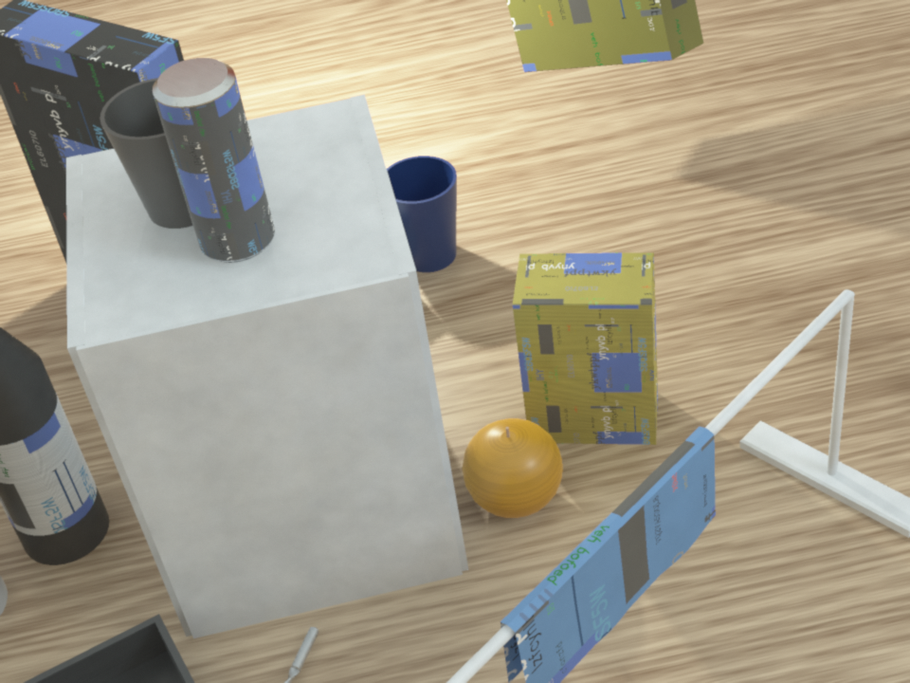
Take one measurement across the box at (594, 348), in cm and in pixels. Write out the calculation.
Actual span ≈ 11.3 cm
Opposite edges: (518, 349), (656, 348)
Span in the image = √((656 − 518)² + (349 − 348)²) = 138 px
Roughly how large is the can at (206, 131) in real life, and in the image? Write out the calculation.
Actual span ≈ 13.9 cm
Opposite edges: (187, 60), (241, 261)
Span in the image = √((241 − 187)² + (261 − 60)²) = 208 px
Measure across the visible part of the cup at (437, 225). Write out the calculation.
Actual span ≈ 11.3 cm
Opposite edges: (417, 155), (449, 265)
Span in the image = √((449 − 417)² + (265 − 155)²) = 115 px
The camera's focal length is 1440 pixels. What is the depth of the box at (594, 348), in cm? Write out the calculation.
Depth = focal length × actual span ÷ span in the image = 1440 × 11.3 ÷ 138 = 117.9 cm
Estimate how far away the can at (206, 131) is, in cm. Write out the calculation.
Depth = focal length × actual span ÷ span in the image = 1440 × 13.9 ÷ 208 = 96.2 cm
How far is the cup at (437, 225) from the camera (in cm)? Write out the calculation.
Depth = focal length × actual span ÷ span in the image = 1440 × 11.3 ÷ 115 = 141.5 cm
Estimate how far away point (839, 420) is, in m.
1.14
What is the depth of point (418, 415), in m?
1.04
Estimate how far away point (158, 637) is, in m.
1.13
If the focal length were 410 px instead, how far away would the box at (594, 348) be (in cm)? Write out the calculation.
Depth = focal length × actual span ÷ span in the image = 410 × 11.3 ÷ 138 = 33.6 cm
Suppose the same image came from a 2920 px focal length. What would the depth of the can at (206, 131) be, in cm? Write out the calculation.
Depth = focal length × actual span ÷ span in the image = 2920 × 13.9 ÷ 208 = 195.1 cm
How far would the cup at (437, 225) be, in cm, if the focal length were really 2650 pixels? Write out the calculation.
Depth = focal length × actual span ÷ span in the image = 2650 × 11.3 ÷ 115 = 260.4 cm
